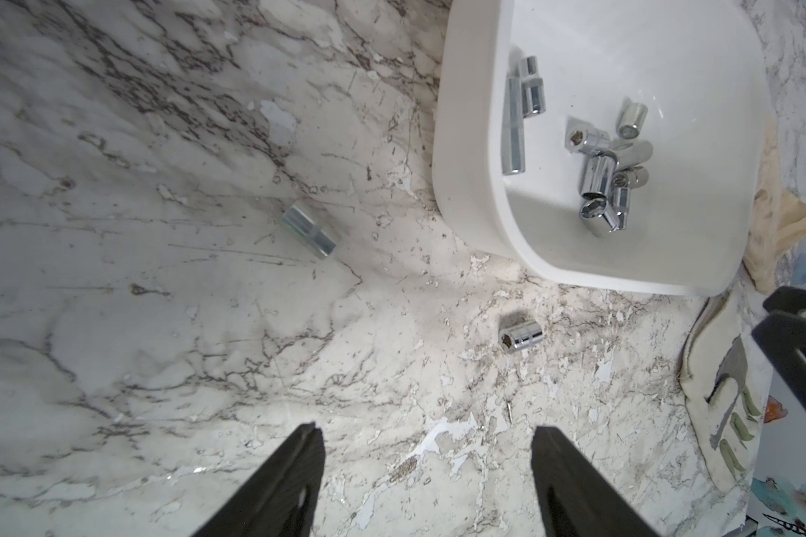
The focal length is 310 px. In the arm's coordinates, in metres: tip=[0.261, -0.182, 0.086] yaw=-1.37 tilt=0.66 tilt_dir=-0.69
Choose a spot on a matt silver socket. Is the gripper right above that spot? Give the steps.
Matt silver socket: at (520, 337)
Going straight down, the gripper lands at: (349, 359)
Error right in the image: about 0.108 m
Error up in the image: about -0.003 m
Image right, in the arm's axes = (cos(yaw), sin(yaw)) = (cos(-1.37), sin(-1.37)) = (0.199, -0.980)
Image up, in the arm's axes = (-sin(yaw), cos(yaw)) = (0.980, 0.199)
Move = error right * image right + error up * image up = 0.108 * (0.199, -0.980) + (-0.003) * (0.980, 0.199) = (0.019, -0.106) m
New position = tip + move = (0.261, -0.182) + (0.019, -0.106) = (0.280, -0.288) m
Distance to move = sqrt(0.019^2 + (-0.106)^2) = 0.108 m
Lined up (within 0.02 m)? 0.108 >= 0.02, so no
